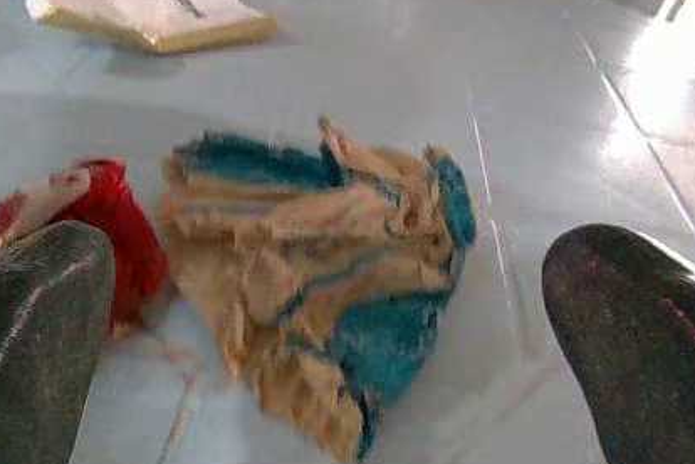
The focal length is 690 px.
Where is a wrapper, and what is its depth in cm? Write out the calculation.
Pixel: (311, 254)
Opposite edges: (157, 214), (437, 323)
Apparent size = sqrt((437 - 157)^2 + (323 - 214)^2) = 300 px
Physical size ≈ 9.5 cm
Depth = focal length * physical size / apparent size = 690 * 9.5 / 300 = 21.9 cm
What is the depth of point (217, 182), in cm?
23.6
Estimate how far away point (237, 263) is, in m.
0.211
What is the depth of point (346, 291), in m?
0.201
